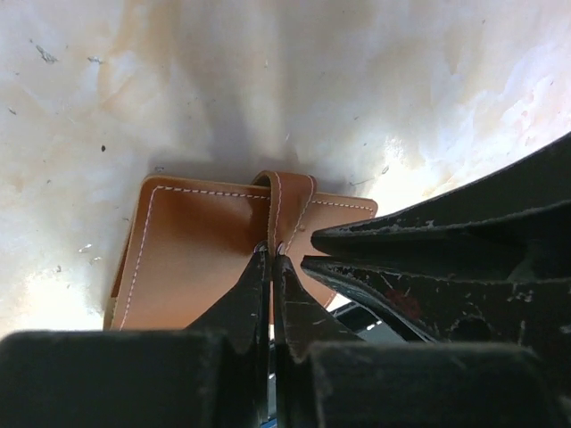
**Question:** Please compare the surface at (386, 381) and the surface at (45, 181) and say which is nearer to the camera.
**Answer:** the surface at (386, 381)

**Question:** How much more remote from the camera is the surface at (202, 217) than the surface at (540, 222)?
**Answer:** about 6.1 cm

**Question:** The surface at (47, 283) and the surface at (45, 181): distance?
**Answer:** about 4.4 cm

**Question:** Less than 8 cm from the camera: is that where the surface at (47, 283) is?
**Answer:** no

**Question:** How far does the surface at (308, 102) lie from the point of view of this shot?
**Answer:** about 14.0 cm

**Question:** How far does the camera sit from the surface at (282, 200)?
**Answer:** about 14.2 cm

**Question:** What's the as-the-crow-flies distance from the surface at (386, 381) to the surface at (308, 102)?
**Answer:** about 12.2 cm

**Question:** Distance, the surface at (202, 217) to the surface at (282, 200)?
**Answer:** about 3.0 cm

